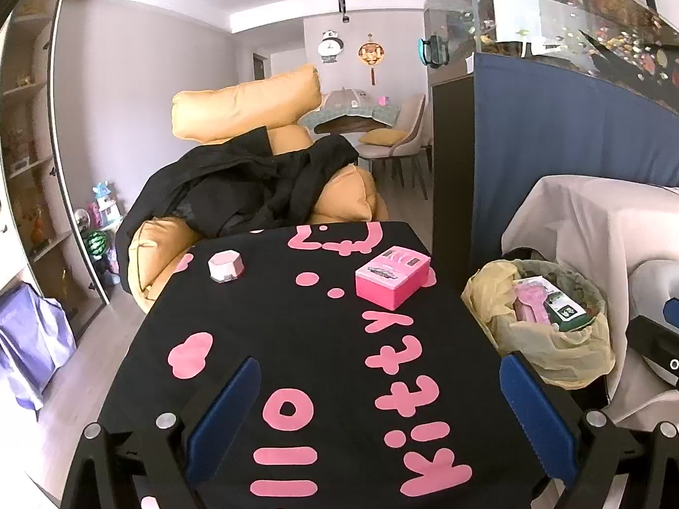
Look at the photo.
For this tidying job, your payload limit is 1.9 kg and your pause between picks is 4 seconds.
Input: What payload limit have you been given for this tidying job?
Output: My payload limit is 1.9 kg.
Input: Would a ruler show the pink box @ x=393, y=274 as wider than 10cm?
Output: no
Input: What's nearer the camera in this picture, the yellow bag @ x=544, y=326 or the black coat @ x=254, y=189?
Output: the yellow bag
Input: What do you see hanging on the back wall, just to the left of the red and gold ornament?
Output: It is a wall clock with a white face.
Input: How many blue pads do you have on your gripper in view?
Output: Two
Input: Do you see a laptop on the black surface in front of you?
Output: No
